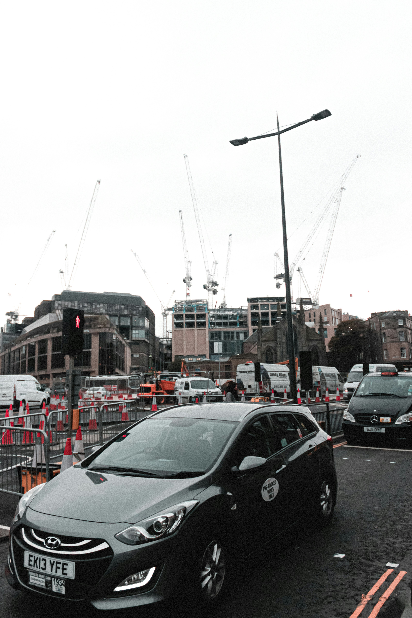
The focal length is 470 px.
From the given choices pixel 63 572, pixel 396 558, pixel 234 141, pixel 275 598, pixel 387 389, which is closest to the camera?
pixel 63 572

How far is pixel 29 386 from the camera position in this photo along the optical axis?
87.1ft

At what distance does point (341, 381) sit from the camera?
48.9 meters

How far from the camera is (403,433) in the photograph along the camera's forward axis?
1062 cm

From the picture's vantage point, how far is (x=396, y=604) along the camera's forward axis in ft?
11.7

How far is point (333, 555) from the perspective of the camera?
178 inches

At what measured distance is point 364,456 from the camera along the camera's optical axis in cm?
1005

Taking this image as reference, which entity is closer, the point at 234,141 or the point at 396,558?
the point at 396,558

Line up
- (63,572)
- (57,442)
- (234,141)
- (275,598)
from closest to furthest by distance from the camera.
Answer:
1. (63,572)
2. (275,598)
3. (57,442)
4. (234,141)

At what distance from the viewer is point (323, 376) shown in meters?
43.1

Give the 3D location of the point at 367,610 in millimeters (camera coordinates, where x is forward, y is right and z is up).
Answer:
(3496, 1203, -2238)

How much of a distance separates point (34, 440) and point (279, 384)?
103ft

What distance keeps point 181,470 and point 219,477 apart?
1.09ft

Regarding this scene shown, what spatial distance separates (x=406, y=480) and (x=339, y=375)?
42617 millimetres

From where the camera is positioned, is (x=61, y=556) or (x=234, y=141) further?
(x=234, y=141)

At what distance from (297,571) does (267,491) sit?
710mm

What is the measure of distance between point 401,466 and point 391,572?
204 inches

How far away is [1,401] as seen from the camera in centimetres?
2641

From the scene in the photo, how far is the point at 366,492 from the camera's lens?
23.0ft

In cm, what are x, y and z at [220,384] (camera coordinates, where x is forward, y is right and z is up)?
(4944, 157, -798)

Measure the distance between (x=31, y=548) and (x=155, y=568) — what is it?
2.94 ft

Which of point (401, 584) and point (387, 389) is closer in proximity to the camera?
point (401, 584)

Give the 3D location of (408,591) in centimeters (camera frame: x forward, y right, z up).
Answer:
(375, 162, -225)
